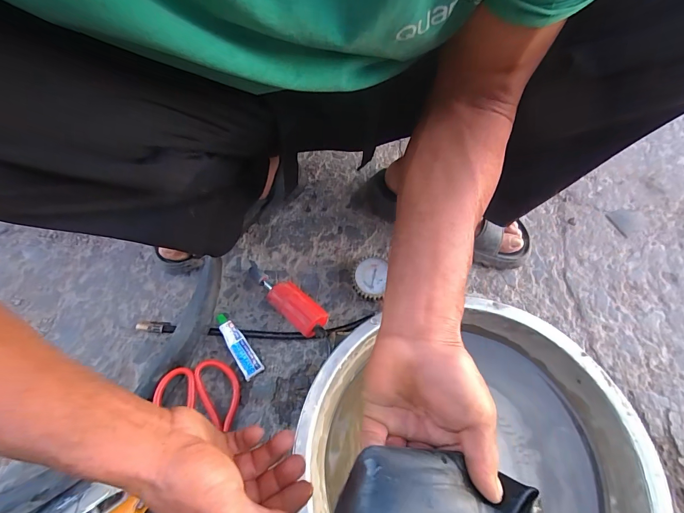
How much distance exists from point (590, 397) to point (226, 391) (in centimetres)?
46.1

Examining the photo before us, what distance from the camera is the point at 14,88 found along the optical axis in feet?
0.630

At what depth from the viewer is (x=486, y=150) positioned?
31.2 centimetres

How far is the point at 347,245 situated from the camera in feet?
1.939

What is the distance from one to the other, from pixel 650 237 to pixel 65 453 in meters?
0.837

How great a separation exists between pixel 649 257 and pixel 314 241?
22.60 inches

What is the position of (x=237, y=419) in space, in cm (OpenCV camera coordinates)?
(-13.9, 21.5, 46.0)

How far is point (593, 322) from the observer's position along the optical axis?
0.544 m

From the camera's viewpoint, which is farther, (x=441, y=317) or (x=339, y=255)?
(x=339, y=255)

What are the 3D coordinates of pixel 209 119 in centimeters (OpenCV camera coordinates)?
(-11.9, -12.2, 31.1)

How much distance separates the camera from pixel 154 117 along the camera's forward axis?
26.7cm

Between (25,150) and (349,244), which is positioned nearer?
(25,150)

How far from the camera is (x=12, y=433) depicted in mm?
202

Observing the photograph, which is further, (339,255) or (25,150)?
(339,255)

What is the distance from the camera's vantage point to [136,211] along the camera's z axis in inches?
14.08

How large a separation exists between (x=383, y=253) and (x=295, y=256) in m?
0.148

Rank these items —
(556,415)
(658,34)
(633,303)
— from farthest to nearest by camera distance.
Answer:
(633,303), (556,415), (658,34)

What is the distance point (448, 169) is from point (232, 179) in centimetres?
27.6

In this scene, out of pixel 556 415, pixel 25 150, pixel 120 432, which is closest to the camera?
pixel 25 150

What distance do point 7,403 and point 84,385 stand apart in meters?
0.037

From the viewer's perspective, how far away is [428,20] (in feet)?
0.774

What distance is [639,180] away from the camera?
0.681 meters

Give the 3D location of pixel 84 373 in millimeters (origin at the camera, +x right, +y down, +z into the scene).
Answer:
(-177, 80, 239)
